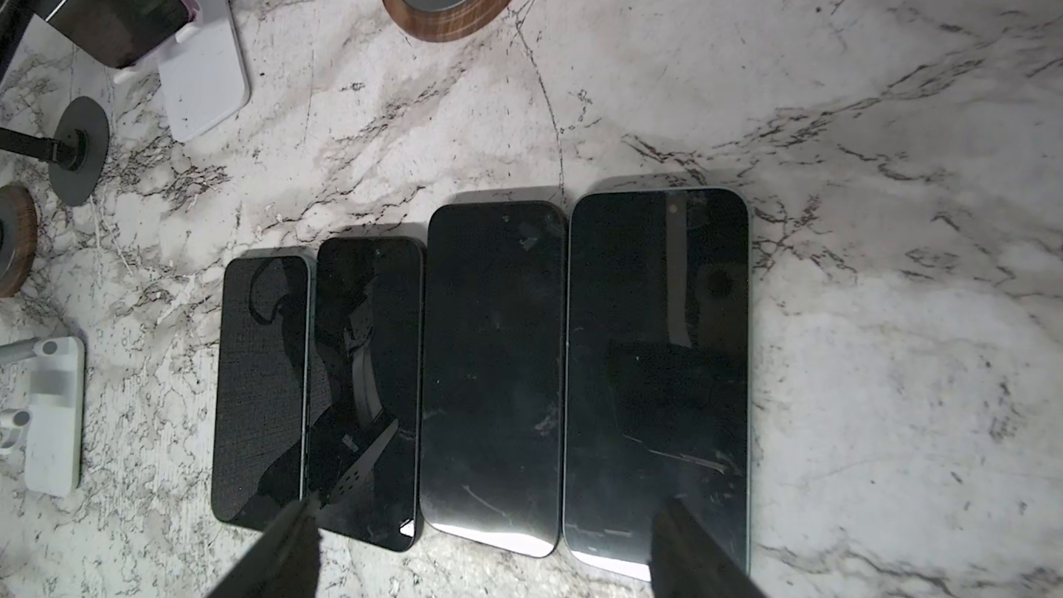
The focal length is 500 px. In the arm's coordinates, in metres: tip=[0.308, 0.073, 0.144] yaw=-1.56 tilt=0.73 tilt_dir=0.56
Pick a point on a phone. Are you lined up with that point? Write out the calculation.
Phone: at (494, 332)
Where the gripper would land if lowered straight down: (601, 416)
Gap right in the image: about -0.048 m
Gap up in the image: about 0.033 m
Image right, in the arm's axes = (cos(yaw), sin(yaw)) = (cos(-1.56), sin(-1.56)) = (0.011, -1.000)
Image up, in the arm's axes = (-sin(yaw), cos(yaw)) = (1.000, 0.011)
Move = gap right * image right + gap up * image up = -0.048 * (0.011, -1.000) + 0.033 * (1.000, 0.011) = (0.032, 0.048) m
Goal = tip + move = (0.308, 0.073) + (0.032, 0.048) = (0.340, 0.121) m
Distance to move = sqrt(0.032^2 + 0.048^2) = 0.058 m
Lined up (within 0.02 m)? 0.058 >= 0.02, so no
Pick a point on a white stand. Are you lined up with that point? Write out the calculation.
White stand: at (46, 422)
Where the gripper would land if lowered straight down: (601, 416)
Gap right in the image: about -0.425 m
Gap up in the image: about -0.032 m
Image right, in the arm's axes = (cos(yaw), sin(yaw)) = (cos(-1.56), sin(-1.56)) = (0.011, -1.000)
Image up, in the arm's axes = (-sin(yaw), cos(yaw)) = (1.000, 0.011)
Move = gap right * image right + gap up * image up = -0.425 * (0.011, -1.000) + (-0.032) * (1.000, 0.011) = (-0.037, 0.425) m
Goal = tip + move = (0.308, 0.073) + (-0.037, 0.425) = (0.271, 0.498) m
Distance to move = sqrt((-0.037)^2 + 0.425^2) = 0.427 m
Lined up (within 0.02 m)? 0.427 >= 0.02, so no
